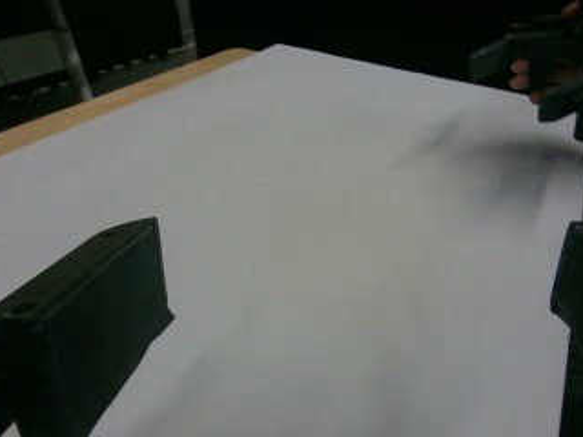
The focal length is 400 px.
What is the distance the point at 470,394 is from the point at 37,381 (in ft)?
0.700

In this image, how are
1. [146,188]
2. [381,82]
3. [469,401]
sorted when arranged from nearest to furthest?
[469,401], [146,188], [381,82]

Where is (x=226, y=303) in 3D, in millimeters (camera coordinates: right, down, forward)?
(-42, 55, 262)

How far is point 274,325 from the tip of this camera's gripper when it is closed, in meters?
0.150

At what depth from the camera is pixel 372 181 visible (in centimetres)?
36.8

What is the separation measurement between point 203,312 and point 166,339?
0.027 metres

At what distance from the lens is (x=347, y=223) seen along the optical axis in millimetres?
322

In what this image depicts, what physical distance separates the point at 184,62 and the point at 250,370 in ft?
8.168

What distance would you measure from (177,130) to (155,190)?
0.376ft

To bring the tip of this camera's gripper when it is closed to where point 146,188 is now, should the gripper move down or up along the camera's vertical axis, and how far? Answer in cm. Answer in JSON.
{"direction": "up", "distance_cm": 3.4}

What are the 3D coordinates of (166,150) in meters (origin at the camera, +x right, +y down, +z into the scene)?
(-0.126, -0.070, 0.413)

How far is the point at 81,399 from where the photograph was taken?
0.067 m

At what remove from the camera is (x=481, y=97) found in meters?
0.515

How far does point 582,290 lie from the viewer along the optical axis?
0.244 feet

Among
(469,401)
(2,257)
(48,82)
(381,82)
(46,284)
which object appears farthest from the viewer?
(48,82)

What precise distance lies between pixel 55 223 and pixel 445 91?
479 millimetres

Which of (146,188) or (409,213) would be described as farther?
(146,188)

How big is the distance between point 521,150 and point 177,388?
0.398 meters

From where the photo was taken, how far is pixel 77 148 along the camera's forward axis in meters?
0.417

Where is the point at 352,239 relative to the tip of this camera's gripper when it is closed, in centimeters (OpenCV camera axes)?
(3.0, 0.9, 19.4)

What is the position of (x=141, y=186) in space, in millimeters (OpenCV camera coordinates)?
(-134, -29, 364)

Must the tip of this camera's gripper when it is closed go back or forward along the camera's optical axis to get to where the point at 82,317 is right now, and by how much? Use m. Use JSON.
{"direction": "back", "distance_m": 0.045}

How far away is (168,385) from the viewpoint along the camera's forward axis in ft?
0.719

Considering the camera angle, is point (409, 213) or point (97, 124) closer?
point (409, 213)

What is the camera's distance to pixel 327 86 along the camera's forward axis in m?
0.544

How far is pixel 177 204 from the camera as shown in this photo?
1.126 ft

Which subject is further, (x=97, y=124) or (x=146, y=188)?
(x=97, y=124)
